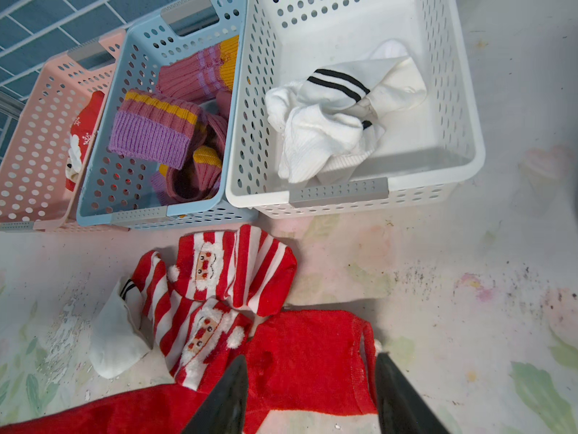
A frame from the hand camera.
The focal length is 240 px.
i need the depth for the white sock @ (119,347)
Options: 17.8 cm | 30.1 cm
30.1 cm
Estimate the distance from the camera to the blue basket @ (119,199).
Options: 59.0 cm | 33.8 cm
33.8 cm
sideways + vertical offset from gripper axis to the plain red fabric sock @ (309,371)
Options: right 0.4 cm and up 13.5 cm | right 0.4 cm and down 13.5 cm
right 0.4 cm and down 13.5 cm
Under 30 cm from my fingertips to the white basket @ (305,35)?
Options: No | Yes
No
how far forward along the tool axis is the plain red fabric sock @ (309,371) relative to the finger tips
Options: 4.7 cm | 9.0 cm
9.0 cm
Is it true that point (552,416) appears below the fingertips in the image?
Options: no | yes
yes
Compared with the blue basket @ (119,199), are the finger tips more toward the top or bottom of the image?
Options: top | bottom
bottom
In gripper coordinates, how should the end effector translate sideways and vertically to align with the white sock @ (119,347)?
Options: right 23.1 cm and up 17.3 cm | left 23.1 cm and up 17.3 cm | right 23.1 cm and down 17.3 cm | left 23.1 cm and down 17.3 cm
left 23.1 cm and down 17.3 cm
